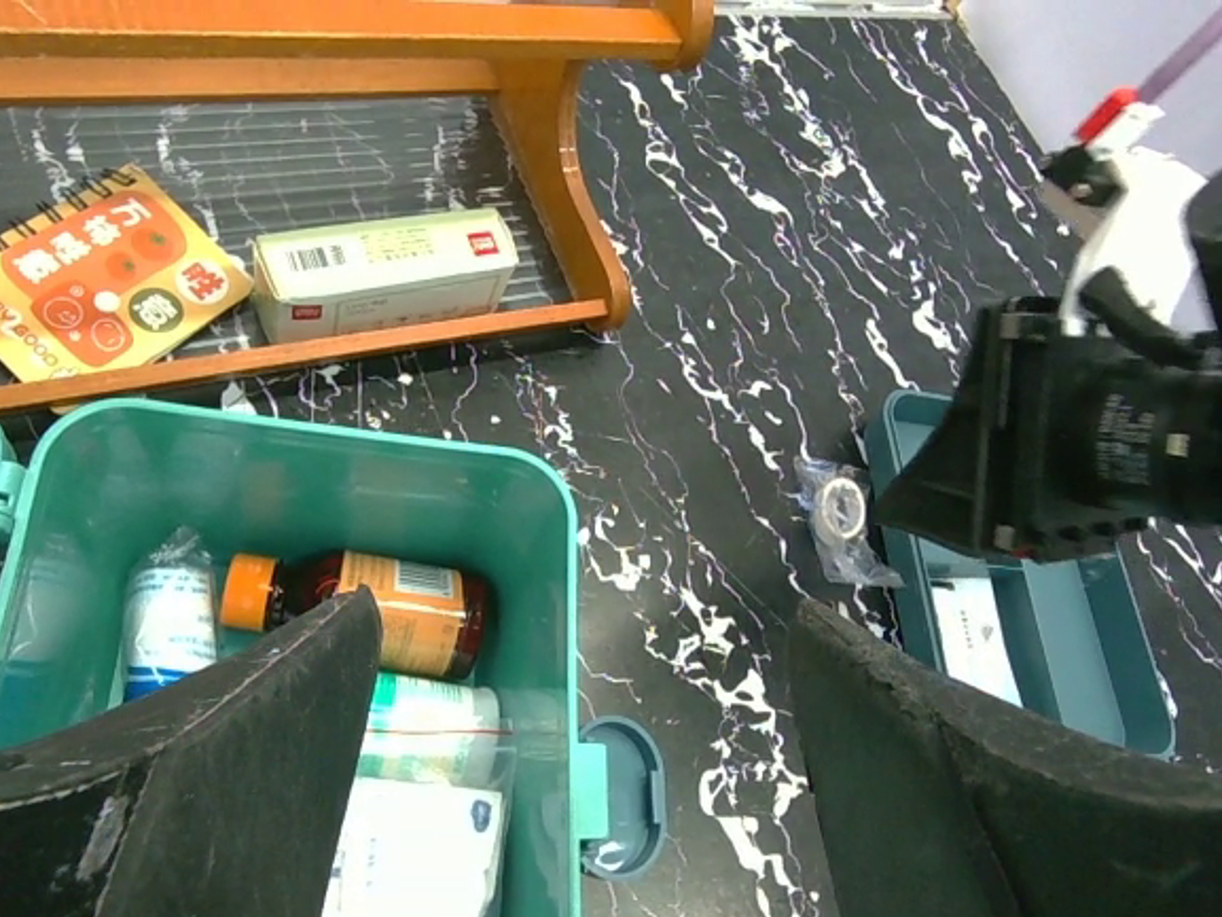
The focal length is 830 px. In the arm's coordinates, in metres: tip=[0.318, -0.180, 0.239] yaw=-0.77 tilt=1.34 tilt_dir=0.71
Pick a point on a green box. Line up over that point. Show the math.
Green box: at (126, 471)
Spot straight below the gripper: (426, 756)
Error right in the picture ~ -0.107 m
Error up in the picture ~ 0.079 m
Picture right, in the arm's axes = (cos(yaw), sin(yaw)) = (cos(-0.77), sin(-0.77)) = (0.718, -0.696)
Picture up, in the arm's axes = (-sin(yaw), cos(yaw)) = (0.696, 0.718)
Move = error right * picture right + error up * picture up = -0.107 * (0.718, -0.696) + 0.079 * (0.696, 0.718) = (-0.022, 0.131) m
New position = tip + move = (0.318, -0.180) + (-0.022, 0.131) = (0.296, -0.049) m
Length of the move = sqrt((-0.022)**2 + 0.131**2) = 0.133 m
Lined up before the move (within 0.02 m)? 0.133 >= 0.02, so no
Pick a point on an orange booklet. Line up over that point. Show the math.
Orange booklet: at (98, 284)
Spot straight below the gripper: (426, 756)
Error right in the picture ~ -0.153 m
Error up in the picture ~ 0.200 m
Picture right, in the arm's axes = (cos(yaw), sin(yaw)) = (cos(-0.77), sin(-0.77)) = (0.718, -0.696)
Picture up, in the arm's axes = (-sin(yaw), cos(yaw)) = (0.696, 0.718)
Move = error right * picture right + error up * picture up = -0.153 * (0.718, -0.696) + 0.200 * (0.696, 0.718) = (0.029, 0.250) m
New position = tip + move = (0.318, -0.180) + (0.029, 0.250) = (0.347, 0.070) m
Length of the move = sqrt(0.029**2 + 0.250**2) = 0.252 m
Lined up before the move (within 0.02 m)? 0.252 >= 0.02, so no
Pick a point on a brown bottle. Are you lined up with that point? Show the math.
Brown bottle: at (430, 604)
Spot straight below the gripper: (426, 756)
Error right in the picture ~ -0.001 m
Error up in the picture ~ 0.059 m
Picture right, in the arm's axes = (cos(yaw), sin(yaw)) = (cos(-0.77), sin(-0.77)) = (0.718, -0.696)
Picture up, in the arm's axes = (-sin(yaw), cos(yaw)) = (0.696, 0.718)
Move = error right * picture right + error up * picture up = -0.001 * (0.718, -0.696) + 0.059 * (0.696, 0.718) = (0.040, 0.043) m
New position = tip + move = (0.318, -0.180) + (0.040, 0.043) = (0.358, -0.137) m
Length of the move = sqrt(0.040**2 + 0.043**2) = 0.059 m
Lined up (within 0.02 m)? 0.059 >= 0.02, so no
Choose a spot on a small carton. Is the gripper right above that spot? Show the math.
Small carton: at (356, 276)
Spot straight below the gripper: (426, 756)
Error right in the picture ~ -0.047 m
Error up in the picture ~ 0.201 m
Picture right, in the arm's axes = (cos(yaw), sin(yaw)) = (cos(-0.77), sin(-0.77)) = (0.718, -0.696)
Picture up, in the arm's axes = (-sin(yaw), cos(yaw)) = (0.696, 0.718)
Move = error right * picture right + error up * picture up = -0.047 * (0.718, -0.696) + 0.201 * (0.696, 0.718) = (0.106, 0.177) m
New position = tip + move = (0.318, -0.180) + (0.106, 0.177) = (0.424, -0.003) m
Length of the move = sqrt(0.106**2 + 0.177**2) = 0.206 m
Lined up (within 0.02 m)? 0.206 >= 0.02, so no
